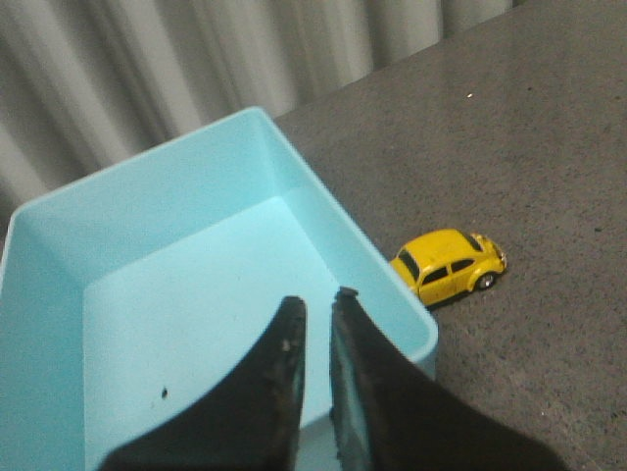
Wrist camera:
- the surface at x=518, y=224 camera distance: 0.406 m
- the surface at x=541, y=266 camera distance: 0.367 m
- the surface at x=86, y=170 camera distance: 0.627 m
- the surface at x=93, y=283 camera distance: 0.478 m
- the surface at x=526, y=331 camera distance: 0.330 m
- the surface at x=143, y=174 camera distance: 0.445 m
